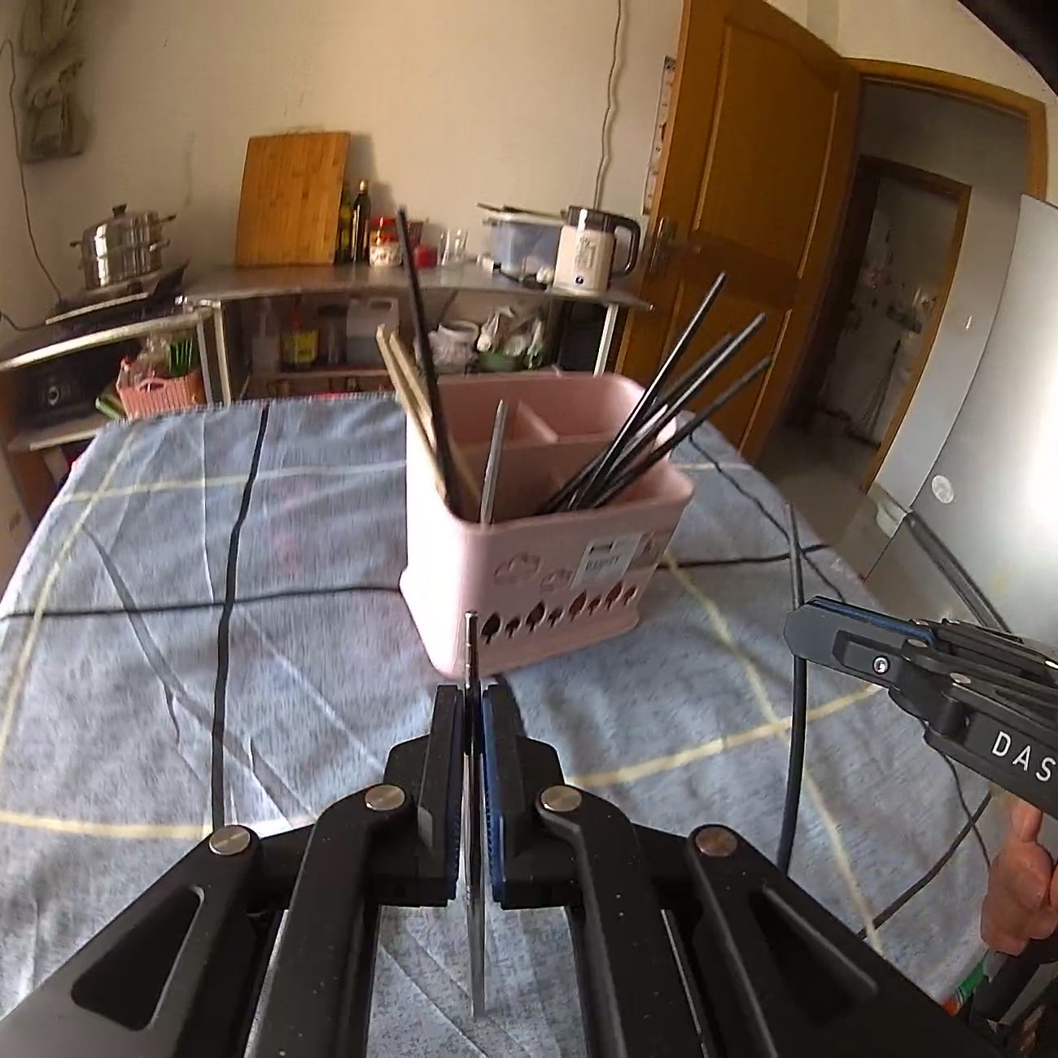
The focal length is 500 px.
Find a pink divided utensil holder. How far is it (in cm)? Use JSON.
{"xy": [552, 585], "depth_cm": 26.6}
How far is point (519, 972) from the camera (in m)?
0.167
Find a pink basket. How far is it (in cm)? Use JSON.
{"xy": [149, 398], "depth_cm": 100.1}
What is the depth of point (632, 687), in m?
0.291
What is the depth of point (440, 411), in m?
0.198
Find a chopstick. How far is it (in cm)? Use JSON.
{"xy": [669, 446], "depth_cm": 21.7}
